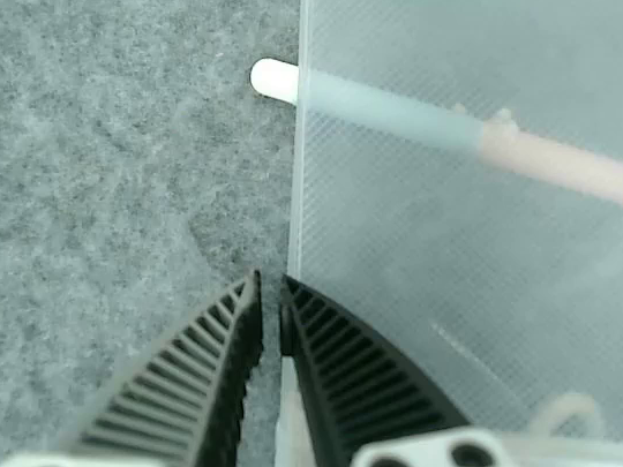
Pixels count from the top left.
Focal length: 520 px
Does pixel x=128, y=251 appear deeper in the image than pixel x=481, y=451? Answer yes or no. Yes.
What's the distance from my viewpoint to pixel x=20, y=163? 6.7 in.
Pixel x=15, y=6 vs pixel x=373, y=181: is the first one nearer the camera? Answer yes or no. No.
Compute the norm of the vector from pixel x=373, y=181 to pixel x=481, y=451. 3.4 in.
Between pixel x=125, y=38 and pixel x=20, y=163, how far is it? 2.1 in.
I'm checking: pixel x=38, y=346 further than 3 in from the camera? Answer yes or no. Yes.
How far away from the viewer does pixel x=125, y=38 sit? 7.0 in.
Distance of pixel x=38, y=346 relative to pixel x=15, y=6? 4.6 in.
